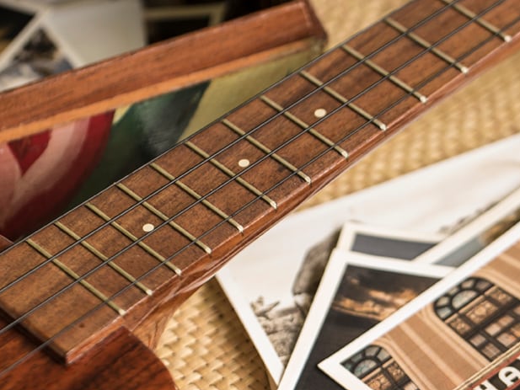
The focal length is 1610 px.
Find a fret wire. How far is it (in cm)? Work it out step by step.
Pixel: (74, 277)
Edge pixels: (25, 239), (125, 314)
Size in pixels = √((125 - 25)² + (314 - 239)²) = 125 px
Physical size ≈ 4.0 cm
Distance from the camera = focal length × physical size / size in pixels = 1610 × 4.0 / 125 = 51.5 cm
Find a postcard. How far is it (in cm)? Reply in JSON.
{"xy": [396, 205], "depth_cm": 63.1}
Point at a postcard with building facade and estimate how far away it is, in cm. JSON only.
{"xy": [505, 336], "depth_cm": 58.2}
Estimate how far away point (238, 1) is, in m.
0.67
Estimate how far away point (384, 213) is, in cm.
62.8
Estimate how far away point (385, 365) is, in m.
0.57
